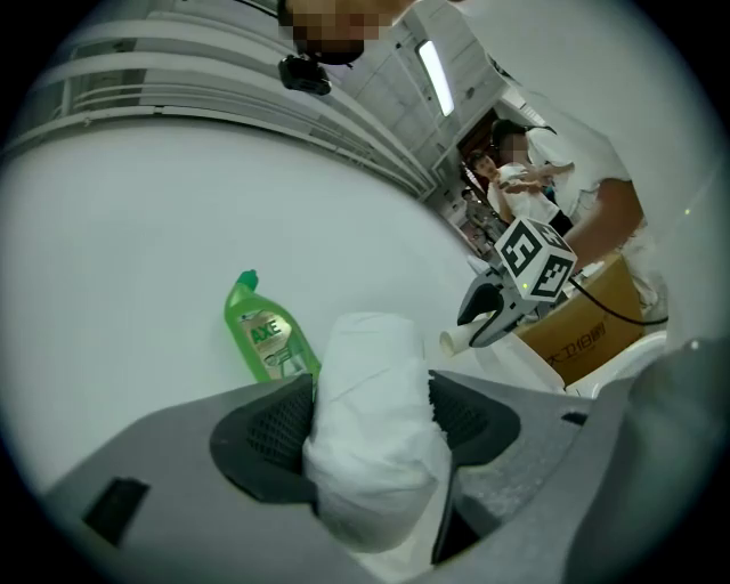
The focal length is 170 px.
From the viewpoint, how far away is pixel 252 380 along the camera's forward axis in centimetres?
19.3

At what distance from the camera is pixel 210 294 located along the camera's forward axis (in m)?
0.219

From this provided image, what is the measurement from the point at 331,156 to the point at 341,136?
235 millimetres

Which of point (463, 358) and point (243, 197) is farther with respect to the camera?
point (463, 358)

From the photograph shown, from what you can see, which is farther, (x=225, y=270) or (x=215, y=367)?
(x=225, y=270)

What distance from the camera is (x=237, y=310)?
7.50 inches

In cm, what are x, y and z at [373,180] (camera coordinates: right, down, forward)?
(6.8, -112.2, 162.5)

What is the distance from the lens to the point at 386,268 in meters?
0.604

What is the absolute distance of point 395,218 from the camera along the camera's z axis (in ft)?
3.696

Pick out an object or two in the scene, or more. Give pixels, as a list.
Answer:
- roll [374,429]

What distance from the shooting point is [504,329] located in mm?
202

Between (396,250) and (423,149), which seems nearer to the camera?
(396,250)

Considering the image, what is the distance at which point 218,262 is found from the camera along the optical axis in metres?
0.256

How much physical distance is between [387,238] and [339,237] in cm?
31.8

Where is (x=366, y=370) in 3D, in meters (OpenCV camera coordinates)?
(0.000, 0.037, 0.072)

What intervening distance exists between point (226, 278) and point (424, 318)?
1.789 feet

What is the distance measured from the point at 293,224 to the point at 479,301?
19.28 inches

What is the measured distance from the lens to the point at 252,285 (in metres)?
0.230
